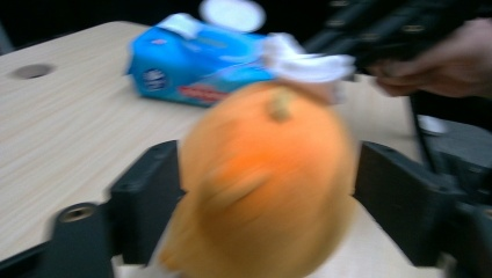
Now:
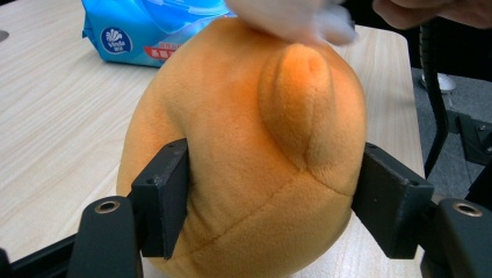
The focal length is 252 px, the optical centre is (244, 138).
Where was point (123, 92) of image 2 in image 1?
[158, 124]
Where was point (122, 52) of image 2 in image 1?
[159, 89]
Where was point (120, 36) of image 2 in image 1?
[160, 76]
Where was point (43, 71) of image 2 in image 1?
[86, 101]
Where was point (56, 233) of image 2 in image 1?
hidden
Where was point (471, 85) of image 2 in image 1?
[463, 129]
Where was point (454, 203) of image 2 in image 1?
on the gripper
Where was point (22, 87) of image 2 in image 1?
[68, 115]
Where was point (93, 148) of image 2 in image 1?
hidden
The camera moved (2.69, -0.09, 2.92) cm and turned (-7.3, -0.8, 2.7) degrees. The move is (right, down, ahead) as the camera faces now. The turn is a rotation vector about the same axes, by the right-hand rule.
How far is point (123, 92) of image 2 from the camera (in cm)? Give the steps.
Match in image 1: (158, 124)
Lens distortion: small
Corrected for the turn = (158, 124) rotated by (7.3, 0.8, -2.7) degrees = (159, 96)
Parallax in x = 159 - 123 = 36 px
Pixels from centre = 159 - 244 = -85 px
Depth = (focal length * move right - pixels from centre * move ahead) / parallax = (252 * 2.69 - (-85) * 2.92) / 36 = (677.88 - (-248.2)) / 36 = 926.08 / 36 = 25.7 cm
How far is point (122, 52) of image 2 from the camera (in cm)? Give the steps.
Match in image 1: (159, 89)
Lens distortion: small
Corrected for the turn = (159, 89) rotated by (7.3, 0.8, -2.7) degrees = (157, 59)
Parallax in x = 157 - 122 = 35 px
Pixels from centre = 157 - 244 = -87 px
Depth = (focal length * move right - pixels from centre * move ahead) / parallax = (252 * 2.69 - (-87) * 2.92) / 35 = (677.88 - (-254.04)) / 35 = 931.92 / 35 = 26.6 cm
